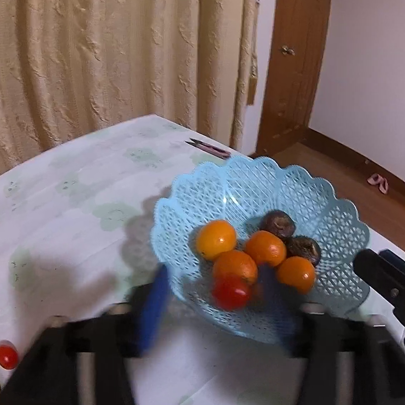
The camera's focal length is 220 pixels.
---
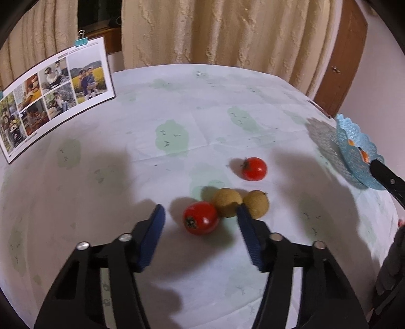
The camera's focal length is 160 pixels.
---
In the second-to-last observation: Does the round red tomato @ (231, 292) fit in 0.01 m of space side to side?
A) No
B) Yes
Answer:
A
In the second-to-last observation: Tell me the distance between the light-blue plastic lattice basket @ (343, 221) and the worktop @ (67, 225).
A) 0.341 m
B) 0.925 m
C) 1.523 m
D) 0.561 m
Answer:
A
